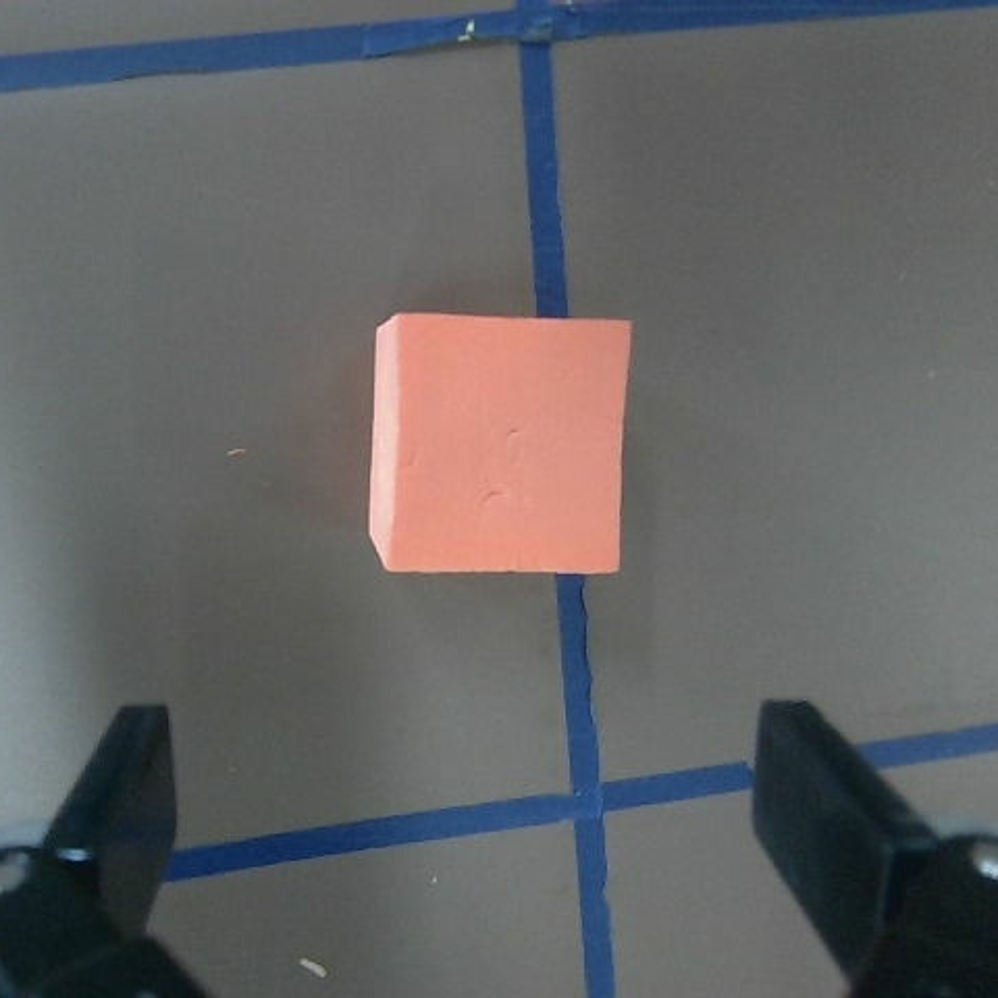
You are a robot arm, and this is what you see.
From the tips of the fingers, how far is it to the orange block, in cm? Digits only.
9.7
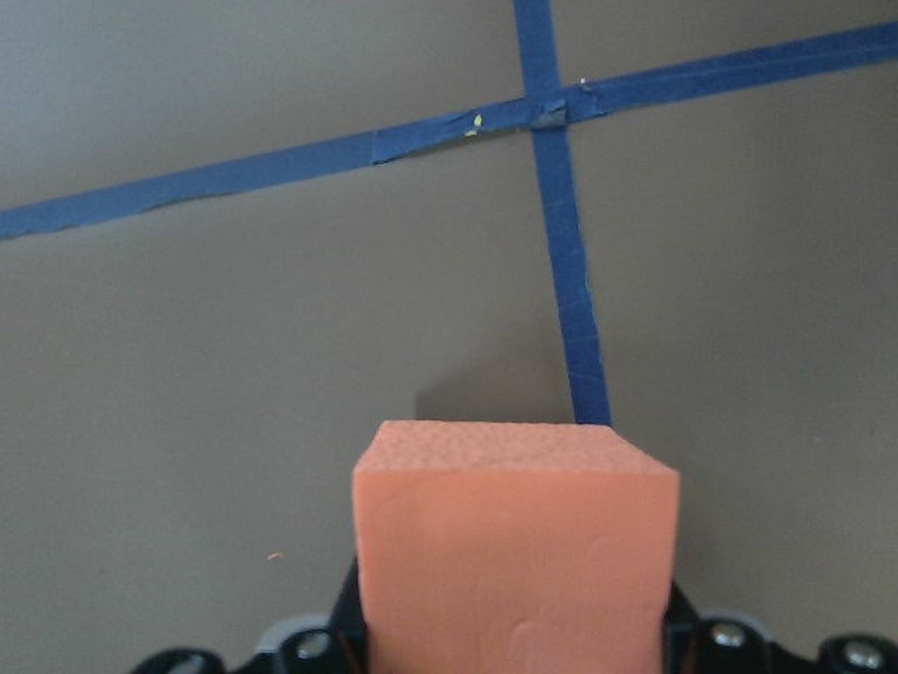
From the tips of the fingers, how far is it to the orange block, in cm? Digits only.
4.5
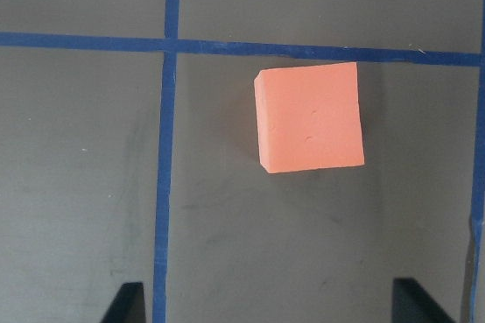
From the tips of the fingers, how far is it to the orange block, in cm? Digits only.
11.3
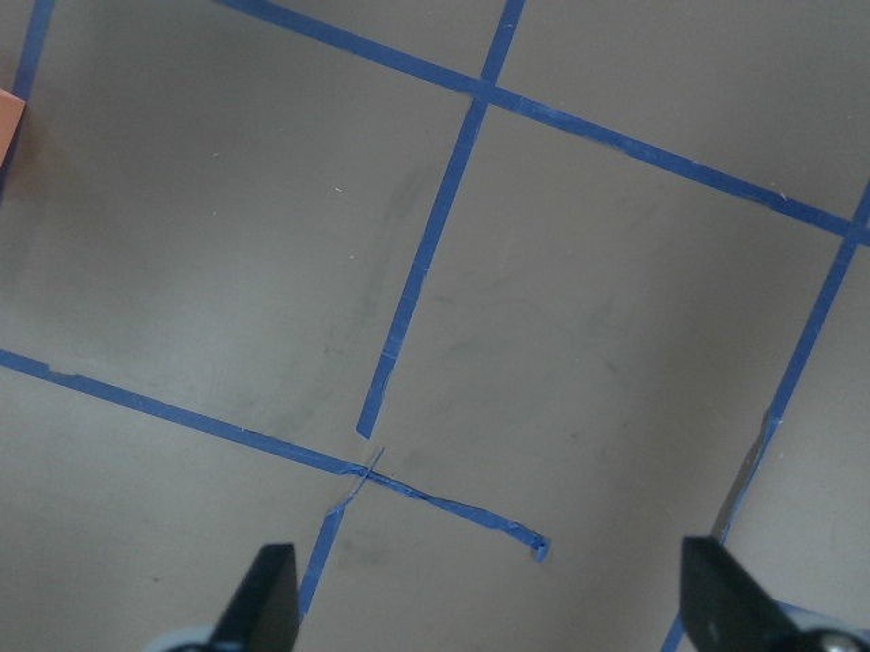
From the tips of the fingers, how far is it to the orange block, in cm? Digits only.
35.4
